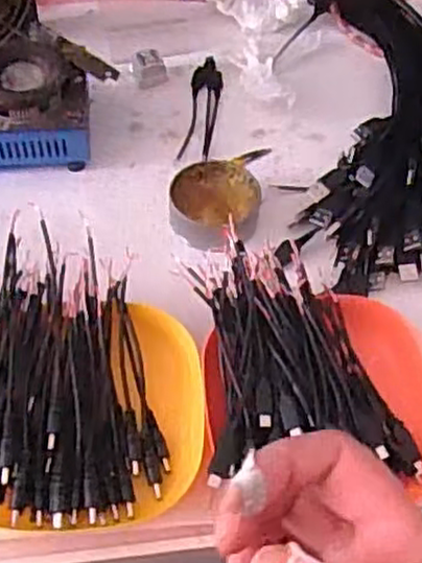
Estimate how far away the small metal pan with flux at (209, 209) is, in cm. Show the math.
Edge pixels: (168, 202), (262, 202)
True size ≈ 6.7 cm
Size in pixels = 262 - 168 = 94 px
Focal length ≈ 750 px
Distance = focal length * true size / size in pixels = 750 * 6.7 / 94 = 53.5 cm
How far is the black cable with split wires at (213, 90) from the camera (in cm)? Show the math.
Edge pixels: (199, 65), (180, 160)
True size ≈ 7.9 cm
Size in pixels = sqrt((199 - 180)^2 + (160 - 65)^2) = 97 px
Distance = focal length * true size / size in pixels = 750 * 7.9 / 97 = 61.1 cm
